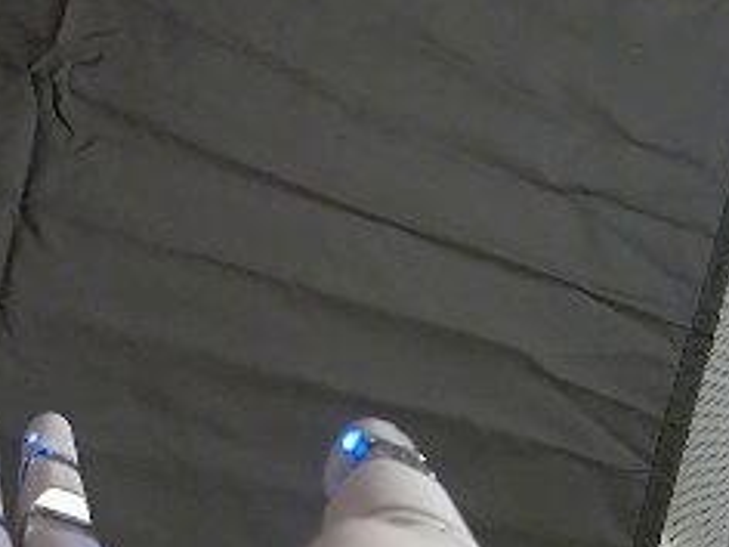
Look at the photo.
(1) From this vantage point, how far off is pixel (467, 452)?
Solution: 0.795 m
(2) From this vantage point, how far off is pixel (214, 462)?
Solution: 0.646 m
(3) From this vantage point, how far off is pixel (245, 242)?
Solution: 0.690 m
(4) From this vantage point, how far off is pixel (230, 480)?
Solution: 0.653 m
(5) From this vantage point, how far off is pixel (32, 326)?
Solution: 0.559 m
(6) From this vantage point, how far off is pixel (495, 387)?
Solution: 0.819 m
